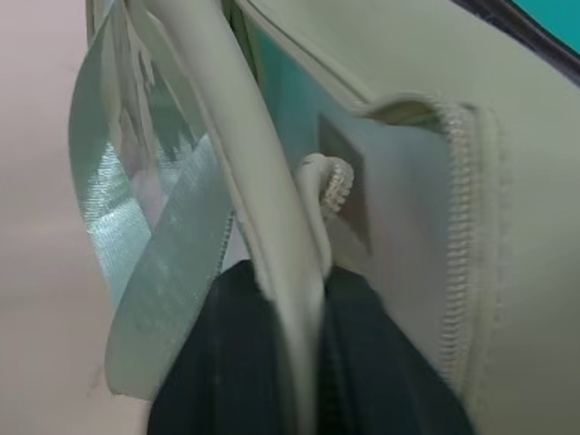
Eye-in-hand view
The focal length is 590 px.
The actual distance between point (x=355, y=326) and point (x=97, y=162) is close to 6 inches.
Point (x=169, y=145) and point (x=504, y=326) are 5 inches apart.
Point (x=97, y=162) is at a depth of 8 inches.
